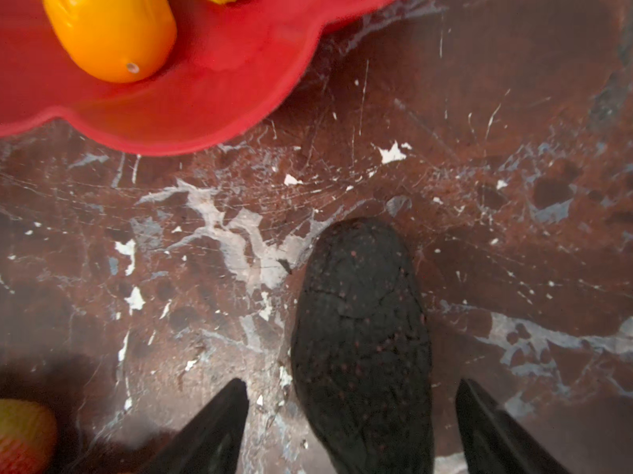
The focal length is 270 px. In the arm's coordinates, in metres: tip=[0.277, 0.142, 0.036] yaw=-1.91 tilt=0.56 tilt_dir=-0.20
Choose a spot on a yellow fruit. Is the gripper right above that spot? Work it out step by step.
Yellow fruit: pixel (117, 36)
Spot straight below the gripper: (345, 390)
Offset right in the picture ~ -0.092 m
Offset up in the picture ~ 0.128 m
Picture right, in the arm's axes = (cos(yaw), sin(yaw)) = (cos(-1.91), sin(-1.91)) = (-0.333, -0.943)
Picture up, in the arm's axes = (-sin(yaw), cos(yaw)) = (0.943, -0.333)
Move = offset right * picture right + offset up * picture up = -0.092 * (-0.333, -0.943) + 0.128 * (0.943, -0.333) = (0.151, 0.044) m
New position = tip + move = (0.277, 0.142) + (0.151, 0.044) = (0.428, 0.186) m
Distance to move = sqrt(0.151**2 + 0.044**2) = 0.157 m
Lined up (within 0.02 m)? 0.157 >= 0.02, so no
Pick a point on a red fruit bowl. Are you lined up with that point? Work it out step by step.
Red fruit bowl: pixel (246, 45)
Spot straight below the gripper: (345, 390)
Offset right in the picture ~ -0.052 m
Offset up in the picture ~ 0.143 m
Picture right, in the arm's axes = (cos(yaw), sin(yaw)) = (cos(-1.91), sin(-1.91)) = (-0.333, -0.943)
Picture up, in the arm's axes = (-sin(yaw), cos(yaw)) = (0.943, -0.333)
Move = offset right * picture right + offset up * picture up = -0.052 * (-0.333, -0.943) + 0.143 * (0.943, -0.333) = (0.152, 0.001) m
New position = tip + move = (0.277, 0.142) + (0.152, 0.001) = (0.429, 0.143) m
Distance to move = sqrt(0.152**2 + 0.001**2) = 0.152 m
Lined up (within 0.02 m)? 0.152 >= 0.02, so no
